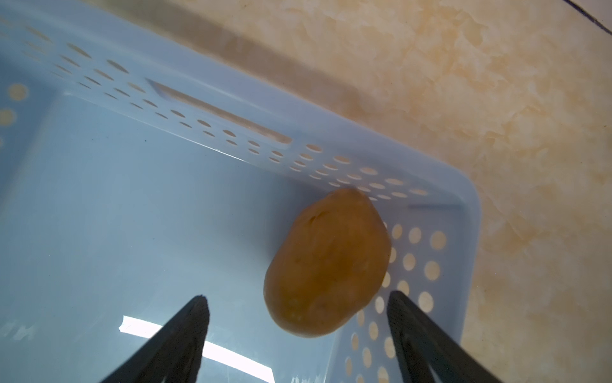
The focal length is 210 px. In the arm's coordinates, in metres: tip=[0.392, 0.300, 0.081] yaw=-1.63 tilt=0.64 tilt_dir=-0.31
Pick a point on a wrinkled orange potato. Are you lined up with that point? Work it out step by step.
Wrinkled orange potato: at (328, 266)
Going straight down, the gripper lands at: (293, 292)
Offset right in the picture: about 0.017 m
Offset up in the picture: about 0.012 m
Picture right, in the arm's axes = (cos(yaw), sin(yaw)) = (cos(-1.63), sin(-1.63)) = (-0.059, -0.998)
Picture up, in the arm's axes = (-sin(yaw), cos(yaw)) = (0.998, -0.059)
Move = offset right * picture right + offset up * picture up = 0.017 * (-0.059, -0.998) + 0.012 * (0.998, -0.059) = (0.011, -0.018) m
Target = tip + move = (0.392, 0.300) + (0.011, -0.018) = (0.403, 0.282) m
Length of the move = sqrt(0.011^2 + (-0.018)^2) = 0.021 m
Lined up (within 0.02 m)? 0.021 >= 0.02, so no
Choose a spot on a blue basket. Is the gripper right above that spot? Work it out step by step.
Blue basket: at (143, 217)
Going straight down, the gripper lands at: (293, 292)
Offset right in the picture: about -0.095 m
Offset up in the picture: about 0.035 m
Picture right, in the arm's axes = (cos(yaw), sin(yaw)) = (cos(-1.63), sin(-1.63)) = (-0.059, -0.998)
Picture up, in the arm's axes = (-sin(yaw), cos(yaw)) = (0.998, -0.059)
Move = offset right * picture right + offset up * picture up = -0.095 * (-0.059, -0.998) + 0.035 * (0.998, -0.059) = (0.041, 0.093) m
Target = tip + move = (0.392, 0.300) + (0.041, 0.093) = (0.433, 0.393) m
Length of the move = sqrt(0.041^2 + 0.093^2) = 0.102 m
Lined up (within 0.02 m)? 0.102 >= 0.02, so no
